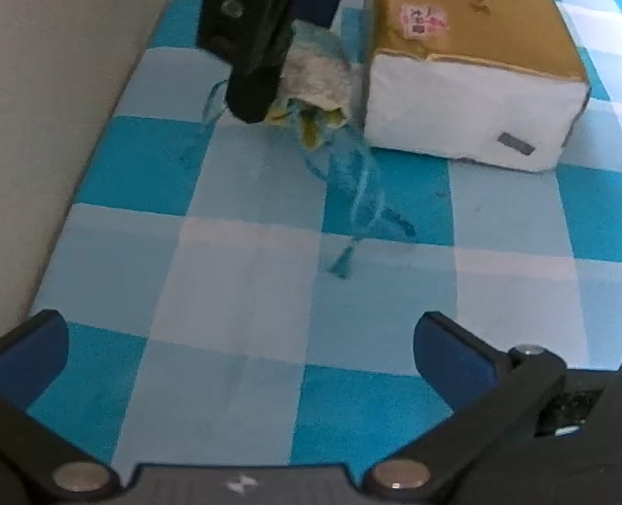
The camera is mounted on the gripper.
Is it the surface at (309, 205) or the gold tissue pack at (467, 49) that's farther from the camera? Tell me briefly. The farther one is the surface at (309, 205).
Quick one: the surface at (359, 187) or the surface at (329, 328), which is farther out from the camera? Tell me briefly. The surface at (359, 187) lies farther out.
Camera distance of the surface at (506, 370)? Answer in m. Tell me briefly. Roughly 0.101 m from the viewpoint.
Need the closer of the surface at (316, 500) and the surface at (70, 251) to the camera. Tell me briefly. The surface at (316, 500) is closest.
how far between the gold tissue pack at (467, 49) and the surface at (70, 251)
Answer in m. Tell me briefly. Roughly 0.181 m in a straight line.
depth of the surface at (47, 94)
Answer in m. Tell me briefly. I'd estimate 0.189 m.
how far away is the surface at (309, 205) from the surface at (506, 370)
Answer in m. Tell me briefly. Roughly 0.140 m in a straight line.
